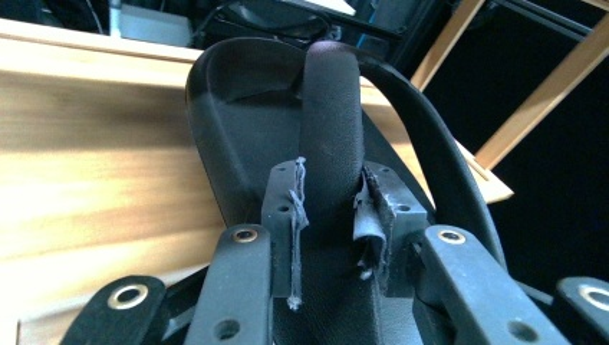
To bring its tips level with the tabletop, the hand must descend 7.4 cm.
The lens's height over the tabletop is 14.4 cm.
